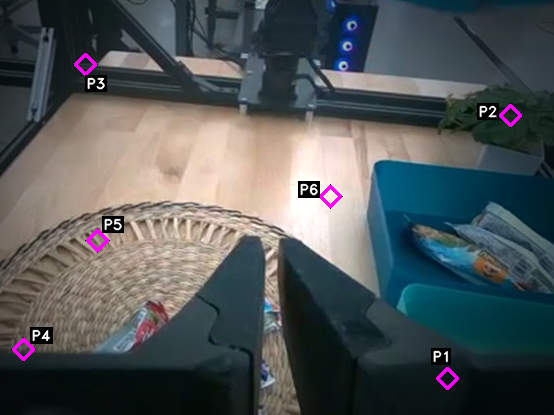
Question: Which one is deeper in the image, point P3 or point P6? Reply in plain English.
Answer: Point P3, by depth.

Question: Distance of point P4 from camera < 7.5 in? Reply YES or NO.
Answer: NO.

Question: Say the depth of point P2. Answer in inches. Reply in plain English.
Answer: 23.2 in, roughly.

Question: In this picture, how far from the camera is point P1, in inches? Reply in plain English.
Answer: Roughly 1.7 in from the viewpoint.

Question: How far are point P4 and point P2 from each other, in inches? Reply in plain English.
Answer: 23.2 in or so.

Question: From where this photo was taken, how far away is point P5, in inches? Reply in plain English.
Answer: Somewhere near 18.8 in.

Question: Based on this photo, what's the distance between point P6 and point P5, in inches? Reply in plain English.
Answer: About 11.6 in, straight-line.

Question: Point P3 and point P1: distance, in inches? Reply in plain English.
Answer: About 33.5 in.

